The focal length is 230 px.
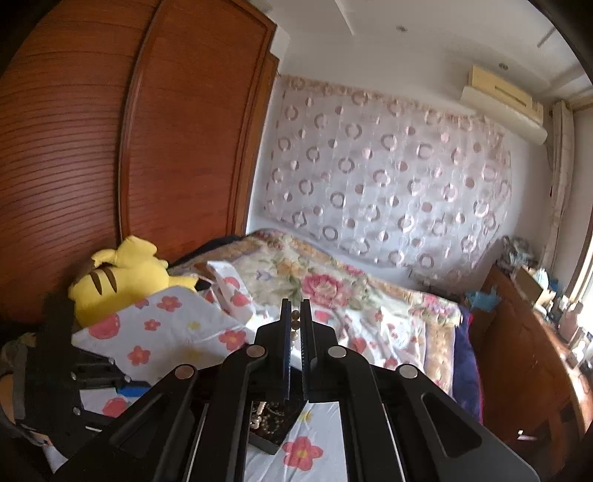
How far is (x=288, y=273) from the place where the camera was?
3.837 feet

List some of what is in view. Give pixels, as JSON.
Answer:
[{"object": "box", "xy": [271, 438]}, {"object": "wardrobe", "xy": [111, 130]}, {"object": "beaded necklace", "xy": [295, 326]}]

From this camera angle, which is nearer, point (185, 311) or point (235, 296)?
point (185, 311)

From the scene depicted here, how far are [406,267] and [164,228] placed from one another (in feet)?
6.31

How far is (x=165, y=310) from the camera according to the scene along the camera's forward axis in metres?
0.42

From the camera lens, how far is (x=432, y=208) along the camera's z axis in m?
1.67

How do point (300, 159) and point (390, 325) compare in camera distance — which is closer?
point (390, 325)

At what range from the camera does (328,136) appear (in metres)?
1.87

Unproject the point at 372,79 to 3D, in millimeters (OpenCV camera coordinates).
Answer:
(687, -1523, 1529)

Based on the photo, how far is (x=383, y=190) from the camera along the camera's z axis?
1817 mm

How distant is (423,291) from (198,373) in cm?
219.3

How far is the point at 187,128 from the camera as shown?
32.46 inches

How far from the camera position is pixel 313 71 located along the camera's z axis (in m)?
1.71

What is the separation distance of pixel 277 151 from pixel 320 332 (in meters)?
2.27

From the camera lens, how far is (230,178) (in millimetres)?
1238

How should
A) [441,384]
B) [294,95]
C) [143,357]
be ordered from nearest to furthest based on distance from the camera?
[143,357] < [441,384] < [294,95]

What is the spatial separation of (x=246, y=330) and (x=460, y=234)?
75.66 inches

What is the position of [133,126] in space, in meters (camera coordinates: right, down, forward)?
(-0.594, -0.451, 0.587)
